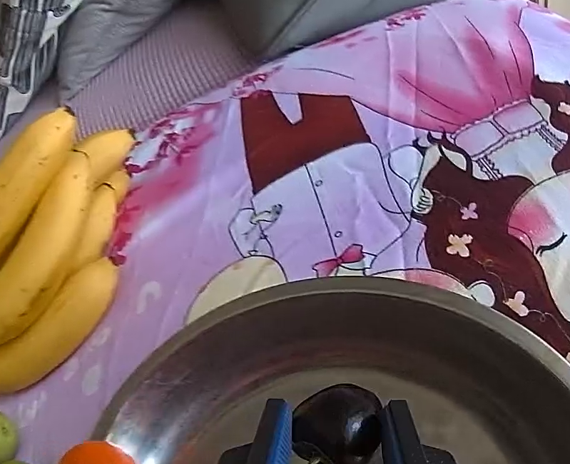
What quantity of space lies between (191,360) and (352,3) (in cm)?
34.0

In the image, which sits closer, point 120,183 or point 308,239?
point 308,239

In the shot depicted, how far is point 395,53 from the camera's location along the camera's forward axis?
12.30 inches

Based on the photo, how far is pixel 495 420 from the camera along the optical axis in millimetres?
144

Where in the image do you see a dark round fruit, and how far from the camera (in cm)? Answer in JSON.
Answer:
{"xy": [342, 430], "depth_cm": 11.6}

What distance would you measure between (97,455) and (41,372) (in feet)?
0.47

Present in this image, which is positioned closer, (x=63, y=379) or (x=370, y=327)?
(x=370, y=327)

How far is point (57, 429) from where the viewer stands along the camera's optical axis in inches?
8.73

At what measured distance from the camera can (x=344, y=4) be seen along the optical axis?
364 millimetres

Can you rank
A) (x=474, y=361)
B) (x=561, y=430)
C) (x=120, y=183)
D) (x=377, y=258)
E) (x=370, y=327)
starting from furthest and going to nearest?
(x=120, y=183) → (x=377, y=258) → (x=370, y=327) → (x=474, y=361) → (x=561, y=430)

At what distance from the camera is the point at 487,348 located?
0.470 ft

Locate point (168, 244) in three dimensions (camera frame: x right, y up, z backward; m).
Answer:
(-0.075, -0.007, -0.275)

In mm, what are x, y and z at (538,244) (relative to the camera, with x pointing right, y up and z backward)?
(117, -3, -179)

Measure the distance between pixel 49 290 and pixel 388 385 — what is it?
0.21 m

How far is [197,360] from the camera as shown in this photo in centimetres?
18.6

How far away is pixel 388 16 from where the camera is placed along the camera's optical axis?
0.39 metres

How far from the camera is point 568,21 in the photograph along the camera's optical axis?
28.8 centimetres
